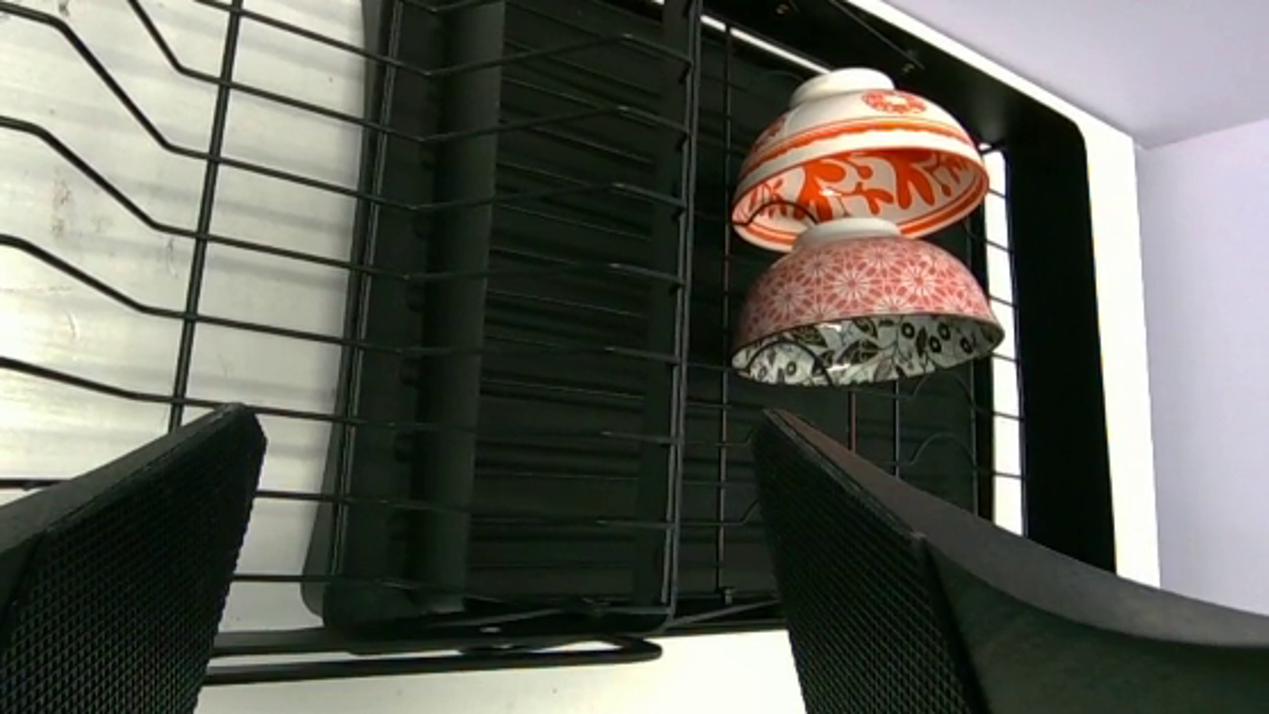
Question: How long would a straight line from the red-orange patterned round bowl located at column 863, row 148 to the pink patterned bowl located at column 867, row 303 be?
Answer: 68mm

